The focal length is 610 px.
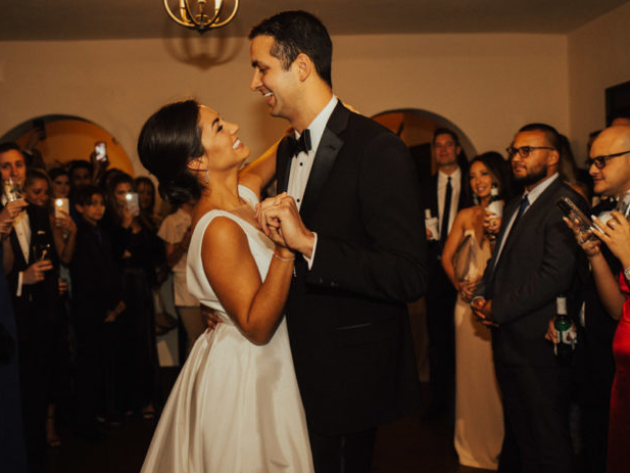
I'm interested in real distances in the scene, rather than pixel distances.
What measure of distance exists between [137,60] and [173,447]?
5.28 m

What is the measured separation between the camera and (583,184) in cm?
455

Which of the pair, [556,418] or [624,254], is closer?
[624,254]

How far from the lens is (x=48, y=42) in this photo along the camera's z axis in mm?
6277

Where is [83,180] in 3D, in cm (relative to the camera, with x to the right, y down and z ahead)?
(-230, -56, 601)

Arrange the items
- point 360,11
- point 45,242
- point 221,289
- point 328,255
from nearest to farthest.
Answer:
point 328,255 → point 221,289 → point 45,242 → point 360,11

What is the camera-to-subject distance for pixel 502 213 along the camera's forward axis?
11.5 feet

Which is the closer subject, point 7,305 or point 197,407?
point 197,407

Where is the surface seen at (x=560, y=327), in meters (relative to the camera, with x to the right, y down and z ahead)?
(1.10, 0.41, 2.77)

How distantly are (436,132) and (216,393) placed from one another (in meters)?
4.02

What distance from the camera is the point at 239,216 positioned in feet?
6.43

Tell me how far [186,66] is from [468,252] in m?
3.84

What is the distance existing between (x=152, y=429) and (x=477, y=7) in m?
4.56

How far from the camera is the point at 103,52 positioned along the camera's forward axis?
6.31 m

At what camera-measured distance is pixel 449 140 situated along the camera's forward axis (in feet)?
17.2

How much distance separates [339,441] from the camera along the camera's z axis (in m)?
1.70

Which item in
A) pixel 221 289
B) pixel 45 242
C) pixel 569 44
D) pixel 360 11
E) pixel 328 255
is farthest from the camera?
pixel 569 44

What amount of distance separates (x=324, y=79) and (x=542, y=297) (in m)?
1.63

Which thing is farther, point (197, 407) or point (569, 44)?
point (569, 44)

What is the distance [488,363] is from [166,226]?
3.11 metres

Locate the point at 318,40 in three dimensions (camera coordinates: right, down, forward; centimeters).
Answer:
(1, -58, 181)

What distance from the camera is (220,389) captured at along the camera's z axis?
6.04ft

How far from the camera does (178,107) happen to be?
2.00m
